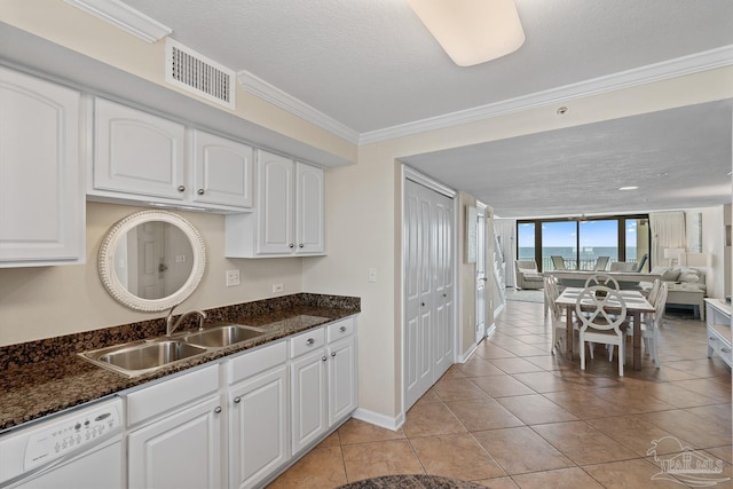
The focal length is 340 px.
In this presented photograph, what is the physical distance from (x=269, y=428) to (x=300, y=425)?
0.92ft

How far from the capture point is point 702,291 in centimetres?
637

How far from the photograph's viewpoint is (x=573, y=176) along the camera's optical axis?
3.57m

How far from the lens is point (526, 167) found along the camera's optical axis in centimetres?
304

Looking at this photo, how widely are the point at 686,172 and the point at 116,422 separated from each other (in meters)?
4.90

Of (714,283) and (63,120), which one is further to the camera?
(714,283)

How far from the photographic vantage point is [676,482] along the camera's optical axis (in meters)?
2.08

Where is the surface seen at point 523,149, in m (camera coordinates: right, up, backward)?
(1.15, 0.69, -2.46)

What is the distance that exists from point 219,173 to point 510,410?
3037mm

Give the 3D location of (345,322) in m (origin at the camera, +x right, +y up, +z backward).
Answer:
(-0.17, -0.62, -2.69)

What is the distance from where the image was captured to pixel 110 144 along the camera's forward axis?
158 centimetres

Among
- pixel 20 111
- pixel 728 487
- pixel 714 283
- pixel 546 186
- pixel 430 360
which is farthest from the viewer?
pixel 714 283

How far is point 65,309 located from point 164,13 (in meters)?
1.47

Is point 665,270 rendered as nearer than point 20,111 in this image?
No

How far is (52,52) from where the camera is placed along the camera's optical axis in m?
1.25

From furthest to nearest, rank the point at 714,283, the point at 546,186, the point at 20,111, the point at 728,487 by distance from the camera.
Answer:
the point at 714,283, the point at 546,186, the point at 728,487, the point at 20,111

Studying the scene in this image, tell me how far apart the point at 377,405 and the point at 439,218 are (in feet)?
6.46

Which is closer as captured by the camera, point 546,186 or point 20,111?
point 20,111

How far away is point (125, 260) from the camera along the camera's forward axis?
6.26 ft

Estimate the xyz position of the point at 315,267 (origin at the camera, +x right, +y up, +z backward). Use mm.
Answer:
(-469, -211, -3100)

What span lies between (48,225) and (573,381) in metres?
4.41

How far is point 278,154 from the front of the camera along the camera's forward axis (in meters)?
2.52

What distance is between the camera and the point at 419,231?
3191 mm
